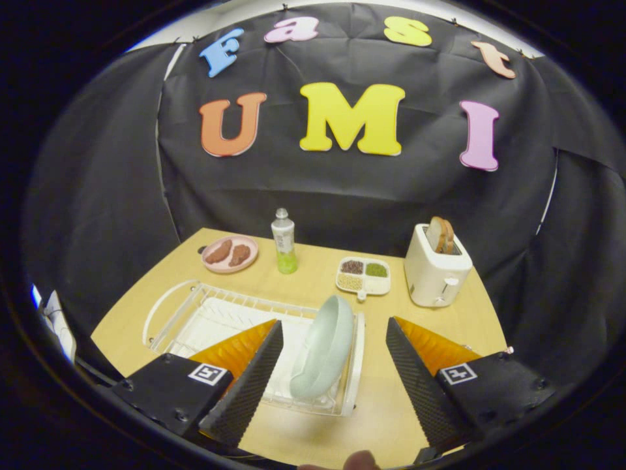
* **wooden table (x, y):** (475, 319)
